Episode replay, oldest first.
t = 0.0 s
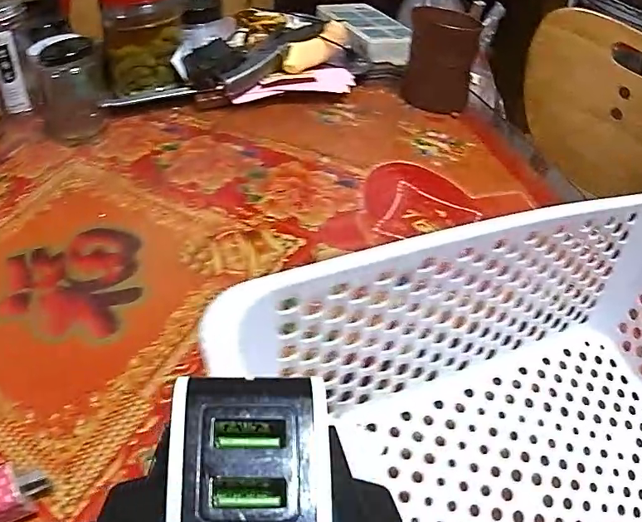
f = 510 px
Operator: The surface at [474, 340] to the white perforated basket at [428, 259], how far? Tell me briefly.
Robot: Around 9.4 cm, point to point.
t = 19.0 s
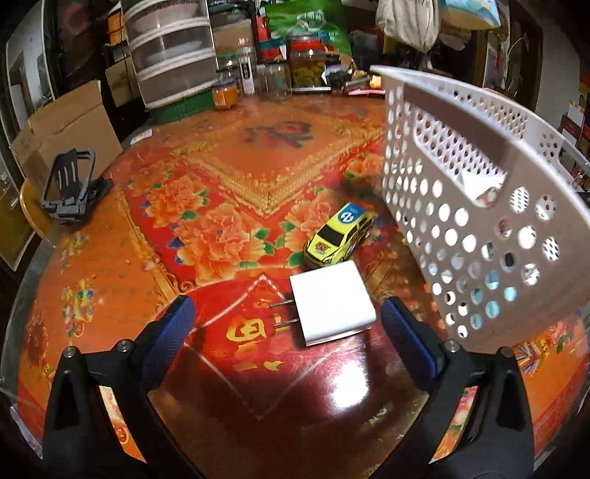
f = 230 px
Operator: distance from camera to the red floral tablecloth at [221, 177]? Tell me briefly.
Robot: The depth is 29.9 cm.
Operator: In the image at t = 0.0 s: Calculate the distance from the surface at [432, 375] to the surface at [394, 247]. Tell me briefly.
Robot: Estimated: 12.3 cm.
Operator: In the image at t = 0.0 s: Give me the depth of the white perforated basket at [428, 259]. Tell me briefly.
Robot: Around 25.8 cm.
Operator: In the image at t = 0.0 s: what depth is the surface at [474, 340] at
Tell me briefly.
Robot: Around 32.2 cm.
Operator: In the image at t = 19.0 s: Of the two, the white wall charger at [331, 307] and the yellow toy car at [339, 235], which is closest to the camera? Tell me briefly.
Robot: Should be the white wall charger.
